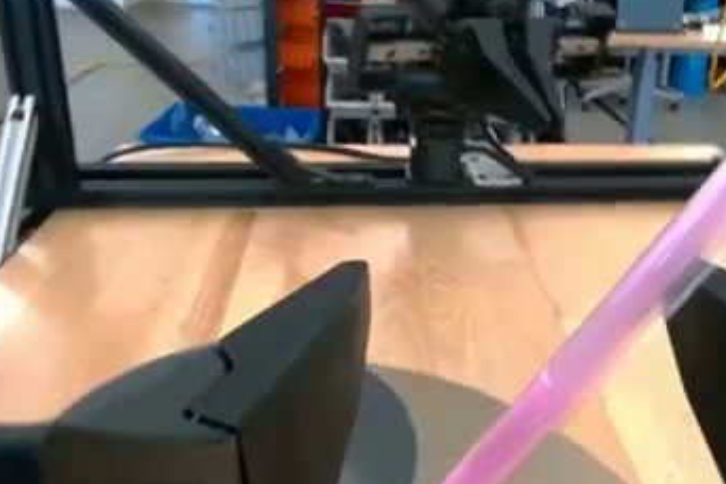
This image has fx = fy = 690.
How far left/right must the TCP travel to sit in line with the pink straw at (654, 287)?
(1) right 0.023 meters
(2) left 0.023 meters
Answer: (1) right 0.023 meters
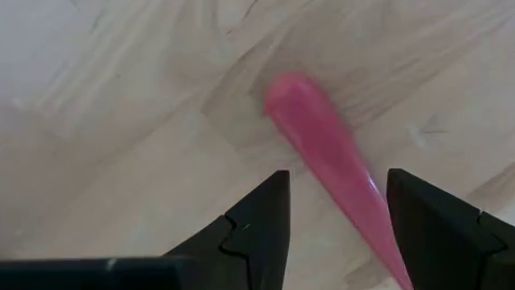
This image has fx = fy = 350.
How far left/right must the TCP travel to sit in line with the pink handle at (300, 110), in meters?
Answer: left 0.012 meters
